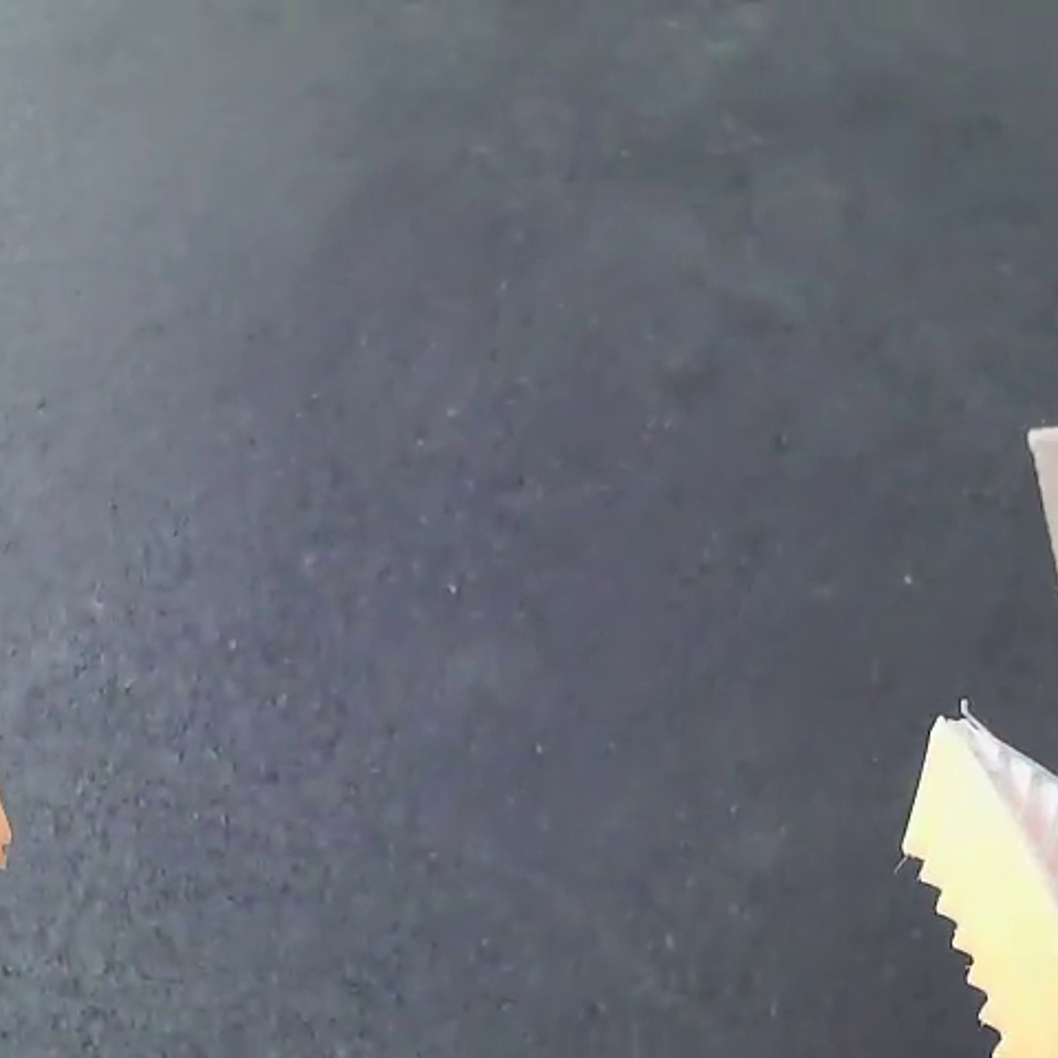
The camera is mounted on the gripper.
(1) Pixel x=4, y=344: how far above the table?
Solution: 0 mm
